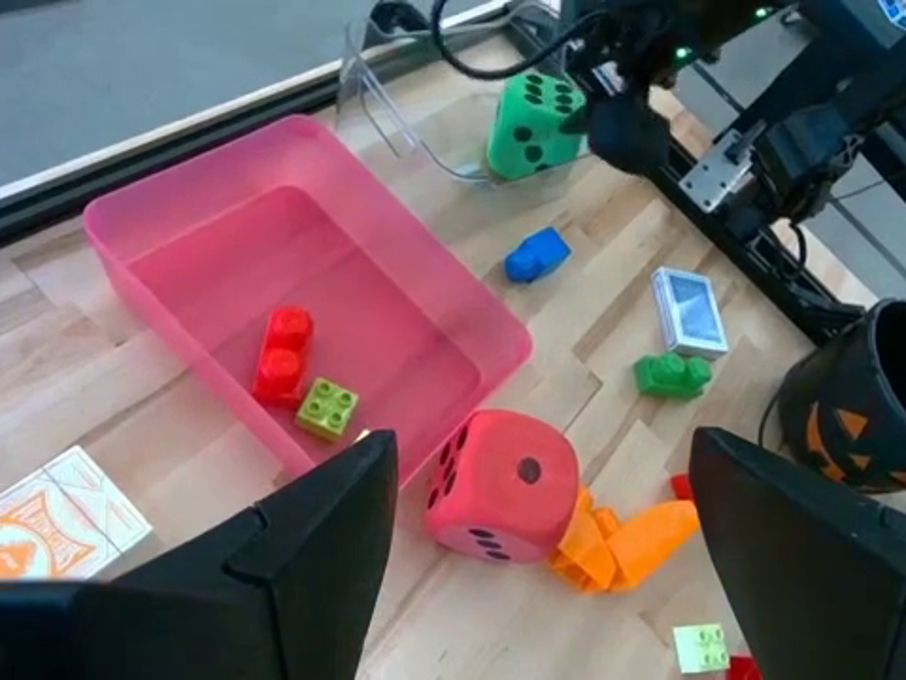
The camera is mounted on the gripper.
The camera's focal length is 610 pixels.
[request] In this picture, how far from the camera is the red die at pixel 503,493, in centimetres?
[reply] 37.7 centimetres
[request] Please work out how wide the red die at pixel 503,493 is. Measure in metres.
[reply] 0.092 metres
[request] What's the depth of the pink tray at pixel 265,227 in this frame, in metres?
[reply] 0.480 metres
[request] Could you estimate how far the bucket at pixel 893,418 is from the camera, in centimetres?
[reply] 51.0 centimetres
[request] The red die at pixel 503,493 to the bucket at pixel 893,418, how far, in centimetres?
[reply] 35.7 centimetres
